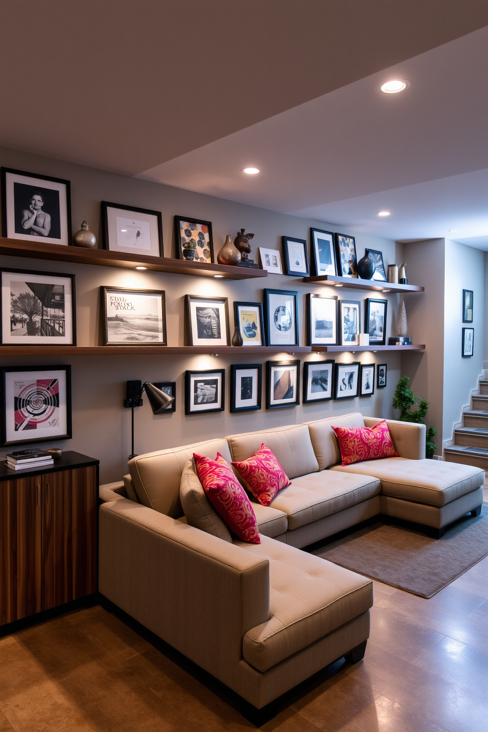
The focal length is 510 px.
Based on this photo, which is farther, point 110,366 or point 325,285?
point 325,285

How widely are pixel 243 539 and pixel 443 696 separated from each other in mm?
1167

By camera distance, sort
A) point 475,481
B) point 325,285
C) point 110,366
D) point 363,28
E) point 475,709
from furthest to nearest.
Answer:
point 325,285, point 475,481, point 110,366, point 475,709, point 363,28

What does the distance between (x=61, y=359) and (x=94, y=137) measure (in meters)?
1.31

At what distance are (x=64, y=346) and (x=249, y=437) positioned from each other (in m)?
1.53

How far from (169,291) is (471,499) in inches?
122

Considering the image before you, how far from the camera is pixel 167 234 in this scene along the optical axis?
12.3 ft

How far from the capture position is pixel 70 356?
3.26 meters

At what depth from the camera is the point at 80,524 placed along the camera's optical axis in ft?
9.53

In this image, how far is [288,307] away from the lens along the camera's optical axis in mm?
4793

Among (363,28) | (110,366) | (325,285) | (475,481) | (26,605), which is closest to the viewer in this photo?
(363,28)

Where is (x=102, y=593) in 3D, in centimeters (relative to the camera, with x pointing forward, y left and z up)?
(295, 82, -132)

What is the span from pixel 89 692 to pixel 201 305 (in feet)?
8.56

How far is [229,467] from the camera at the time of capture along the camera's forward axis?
3.19 metres

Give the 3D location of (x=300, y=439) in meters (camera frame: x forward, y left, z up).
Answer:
(4.26, -0.48, -0.62)

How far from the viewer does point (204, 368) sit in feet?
13.2

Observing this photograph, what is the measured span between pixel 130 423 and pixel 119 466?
299mm

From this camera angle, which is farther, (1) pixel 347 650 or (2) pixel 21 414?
(2) pixel 21 414

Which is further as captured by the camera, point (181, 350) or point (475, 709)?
point (181, 350)

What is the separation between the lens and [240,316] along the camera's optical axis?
4312 millimetres

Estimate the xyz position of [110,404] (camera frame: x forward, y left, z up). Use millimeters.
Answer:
(3439, 902, -262)

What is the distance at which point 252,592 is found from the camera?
207cm

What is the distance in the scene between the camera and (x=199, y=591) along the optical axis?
7.38 ft
